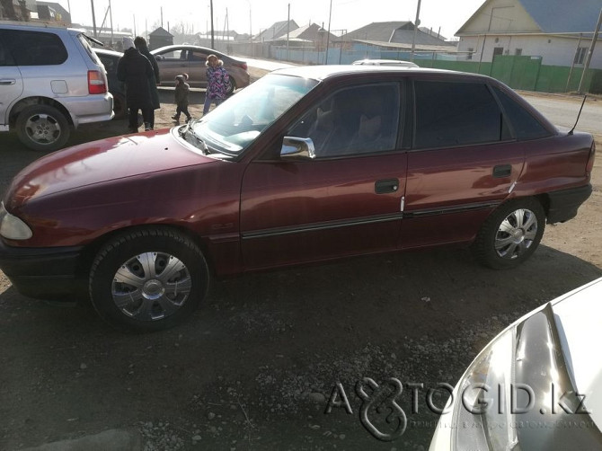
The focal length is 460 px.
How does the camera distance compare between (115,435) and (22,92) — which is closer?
(115,435)

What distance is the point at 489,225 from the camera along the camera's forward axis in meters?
3.79

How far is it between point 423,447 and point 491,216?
211 centimetres

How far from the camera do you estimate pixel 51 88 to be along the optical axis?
690 centimetres

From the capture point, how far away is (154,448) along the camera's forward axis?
2172mm

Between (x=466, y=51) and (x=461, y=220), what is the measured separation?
46571 millimetres

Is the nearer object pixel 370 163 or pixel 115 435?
pixel 115 435

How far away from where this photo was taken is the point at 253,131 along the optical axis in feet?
10.3

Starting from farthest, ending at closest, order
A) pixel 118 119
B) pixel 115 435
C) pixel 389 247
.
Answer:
pixel 118 119, pixel 389 247, pixel 115 435

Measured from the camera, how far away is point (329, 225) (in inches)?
124

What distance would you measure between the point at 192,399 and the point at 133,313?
743 millimetres

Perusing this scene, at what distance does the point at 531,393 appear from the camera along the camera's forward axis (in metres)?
1.49

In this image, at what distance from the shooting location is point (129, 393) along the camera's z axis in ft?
8.20

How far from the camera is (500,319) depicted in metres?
3.36

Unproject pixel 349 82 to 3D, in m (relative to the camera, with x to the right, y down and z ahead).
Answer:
(0.34, -1.00, 3.23)

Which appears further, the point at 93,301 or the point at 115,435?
the point at 93,301

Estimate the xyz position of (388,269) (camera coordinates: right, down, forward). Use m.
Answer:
(0.76, 0.39, 4.02)

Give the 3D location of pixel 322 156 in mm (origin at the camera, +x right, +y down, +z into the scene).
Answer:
(142, -462, 3109)

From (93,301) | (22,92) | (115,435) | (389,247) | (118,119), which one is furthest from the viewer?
(118,119)

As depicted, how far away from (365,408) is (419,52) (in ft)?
171

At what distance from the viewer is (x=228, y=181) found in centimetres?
287

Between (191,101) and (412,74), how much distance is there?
37.2ft

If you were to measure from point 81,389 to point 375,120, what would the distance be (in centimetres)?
250
